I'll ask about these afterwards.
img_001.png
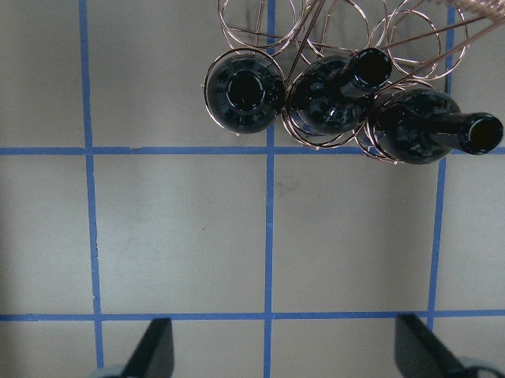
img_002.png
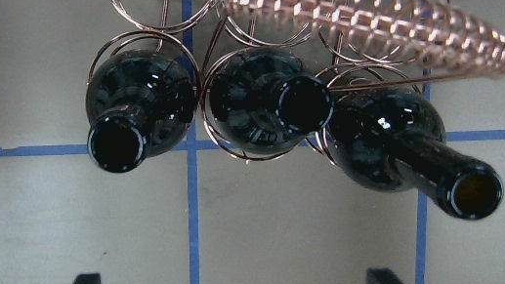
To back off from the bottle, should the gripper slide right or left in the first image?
left

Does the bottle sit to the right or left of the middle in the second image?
left

